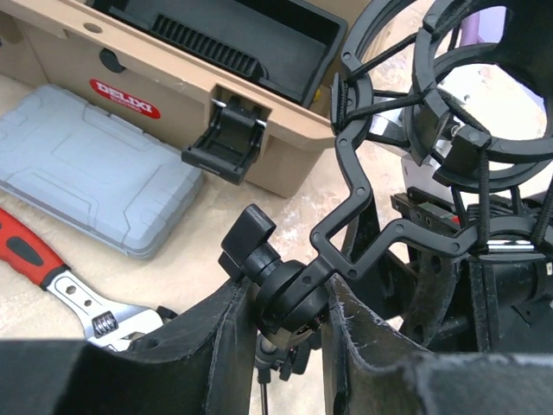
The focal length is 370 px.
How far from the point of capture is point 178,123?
40.9cm

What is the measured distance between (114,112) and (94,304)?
0.688ft

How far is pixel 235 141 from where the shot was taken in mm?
339

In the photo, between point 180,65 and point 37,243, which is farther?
point 37,243

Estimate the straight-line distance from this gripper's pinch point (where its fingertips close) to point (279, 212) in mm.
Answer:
314

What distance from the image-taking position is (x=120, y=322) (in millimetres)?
365

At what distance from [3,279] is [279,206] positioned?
28.8 centimetres

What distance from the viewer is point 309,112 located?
0.999ft

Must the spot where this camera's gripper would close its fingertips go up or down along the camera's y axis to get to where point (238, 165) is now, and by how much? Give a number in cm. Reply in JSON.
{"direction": "up", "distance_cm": 6.1}

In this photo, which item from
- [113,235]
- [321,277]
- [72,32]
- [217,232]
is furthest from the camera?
[217,232]

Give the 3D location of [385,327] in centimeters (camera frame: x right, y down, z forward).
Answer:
(2.5, 2.8, 8.4)

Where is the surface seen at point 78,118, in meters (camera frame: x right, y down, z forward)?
(-0.207, -0.094, 0.409)

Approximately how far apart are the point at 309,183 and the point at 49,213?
0.940 ft

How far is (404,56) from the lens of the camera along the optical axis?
0.629 m

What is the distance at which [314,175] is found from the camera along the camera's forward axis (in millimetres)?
493

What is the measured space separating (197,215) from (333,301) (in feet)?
1.158

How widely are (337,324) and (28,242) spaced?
1.277 ft

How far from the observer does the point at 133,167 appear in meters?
0.398

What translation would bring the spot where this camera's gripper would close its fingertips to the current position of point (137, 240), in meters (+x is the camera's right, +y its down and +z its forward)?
(-0.138, 0.007, 0.221)

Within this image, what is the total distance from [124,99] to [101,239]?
0.485 feet

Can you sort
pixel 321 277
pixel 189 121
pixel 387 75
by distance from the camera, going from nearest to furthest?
pixel 321 277 < pixel 189 121 < pixel 387 75

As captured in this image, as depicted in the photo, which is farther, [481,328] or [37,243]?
[37,243]

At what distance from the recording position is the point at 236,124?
0.327 meters

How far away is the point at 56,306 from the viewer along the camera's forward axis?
0.375 metres

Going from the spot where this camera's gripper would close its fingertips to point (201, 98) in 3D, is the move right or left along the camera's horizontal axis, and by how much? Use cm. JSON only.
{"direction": "left", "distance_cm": 6.7}

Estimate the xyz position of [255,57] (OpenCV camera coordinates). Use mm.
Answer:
(-23, -172, 431)

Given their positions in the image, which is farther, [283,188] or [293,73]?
[293,73]
